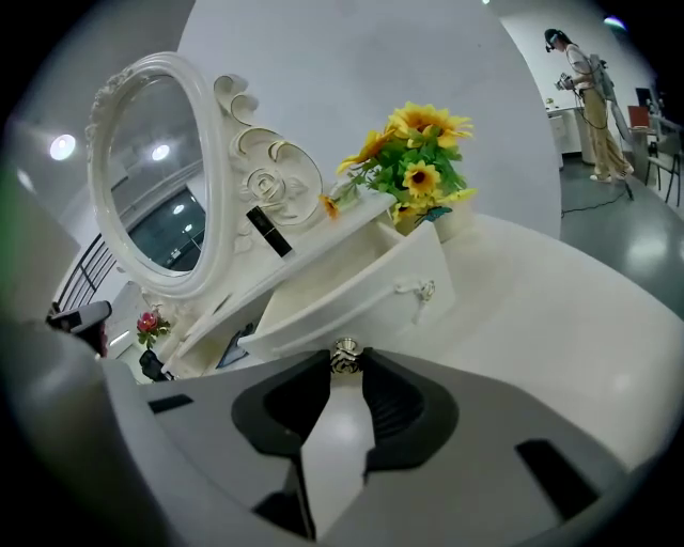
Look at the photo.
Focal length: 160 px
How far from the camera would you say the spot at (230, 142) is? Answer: That's 0.187 metres.
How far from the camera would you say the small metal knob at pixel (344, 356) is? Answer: That's 0.101 metres.
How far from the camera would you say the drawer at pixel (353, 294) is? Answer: That's 0.101 metres.
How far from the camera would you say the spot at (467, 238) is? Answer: That's 0.162 metres.
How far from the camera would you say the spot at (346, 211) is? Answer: That's 0.177 metres.
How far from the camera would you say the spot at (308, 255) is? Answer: That's 0.153 metres.
